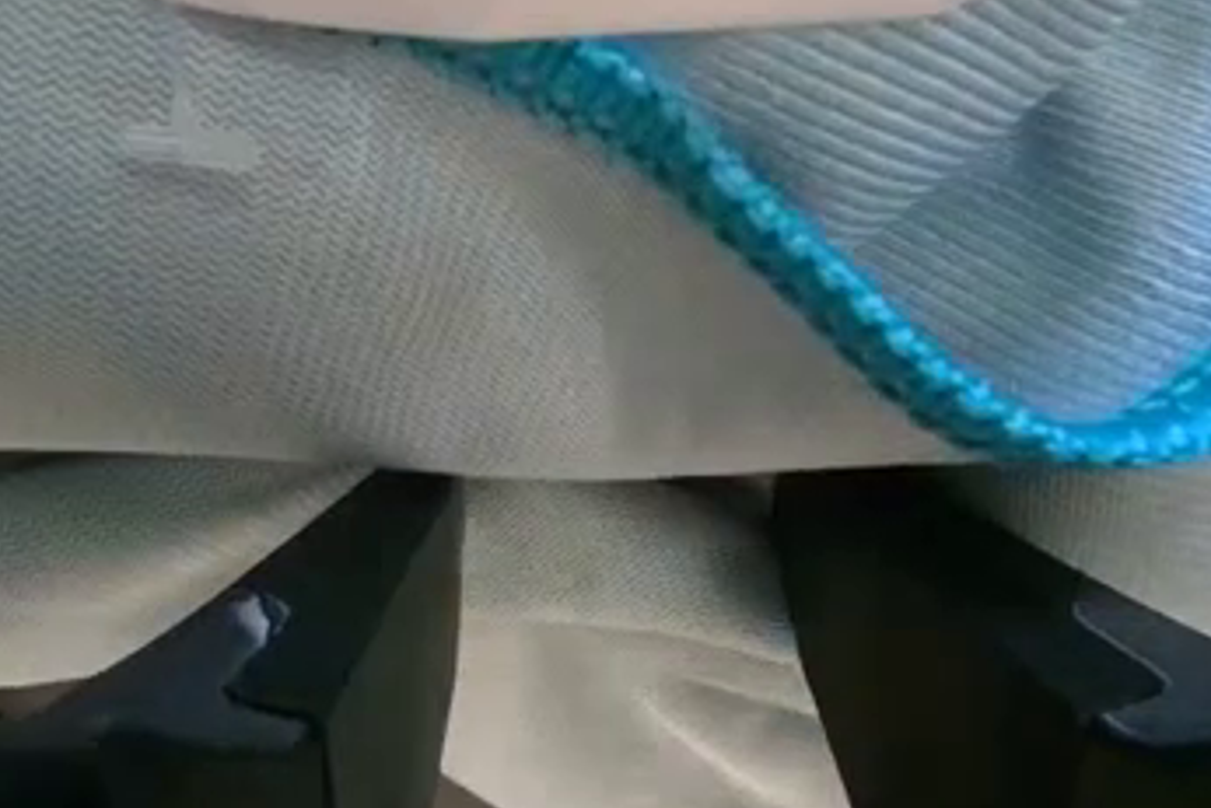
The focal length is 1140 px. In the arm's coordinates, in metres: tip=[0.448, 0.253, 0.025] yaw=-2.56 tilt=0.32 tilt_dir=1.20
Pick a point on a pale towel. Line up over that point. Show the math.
Pale towel: pixel (617, 557)
Spot straight below the gripper: (648, 495)
Offset right in the image ~ -0.002 m
Offset up in the image ~ -0.003 m
Image right, in the arm's axes = (cos(yaw), sin(yaw)) = (cos(-2.56), sin(-2.56)) = (-0.836, -0.549)
Image up, in the arm's axes = (-sin(yaw), cos(yaw)) = (0.549, -0.836)
Move = offset right * image right + offset up * image up = -0.002 * (-0.836, -0.549) + (-0.003) * (0.549, -0.836) = (0.000, 0.004) m
Goal = tip + move = (0.448, 0.253) + (0.000, 0.004) = (0.448, 0.257) m
Length of the move = sqrt(0.000**2 + 0.004**2) = 0.004 m
Lined up before moving (within 0.02 m)? 0.004 < 0.02, so yes
